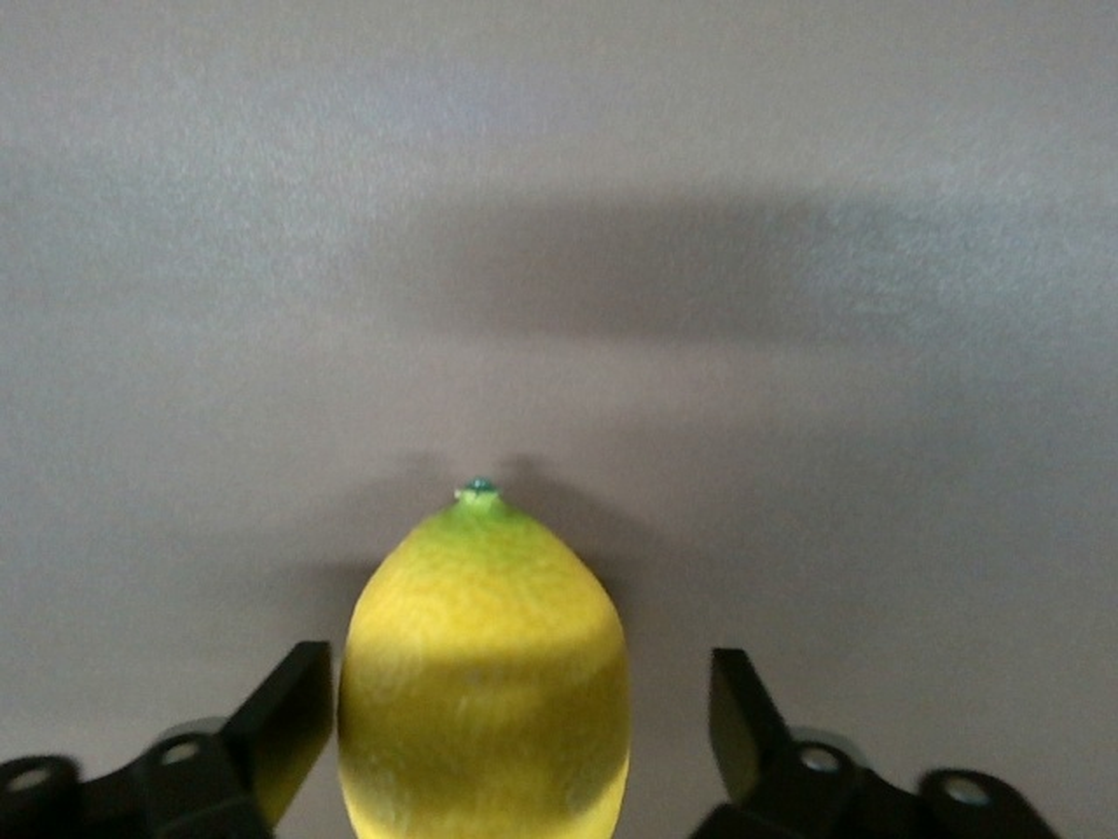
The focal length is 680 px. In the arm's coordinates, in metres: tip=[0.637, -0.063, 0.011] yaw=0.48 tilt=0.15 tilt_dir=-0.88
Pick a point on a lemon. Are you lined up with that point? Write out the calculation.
Lemon: pixel (483, 698)
Where the gripper would land: (522, 683)
Gap right in the image ≈ -0.005 m
Gap up in the image ≈ 0.024 m (measured parallel to the ground, though from here the point appears below the landing spot)
Image right, in the arm's axes = (cos(yaw), sin(yaw)) = (cos(0.48), sin(0.48)) = (0.887, 0.462)
Image up, in the arm's axes = (-sin(yaw), cos(yaw)) = (-0.462, 0.887)
Move = gap right × image right + gap up × image up = -0.005 × (0.887, 0.462) + 0.024 × (-0.462, 0.887) = (-0.016, 0.019) m
Target = tip + move = (0.637, -0.063) + (-0.016, 0.019) = (0.621, -0.044) m
Length of the move = √((-0.016)² + 0.019²) = 0.025 m
Lined up (within 0.02 m)? 0.025 ≥ 0.02, so no
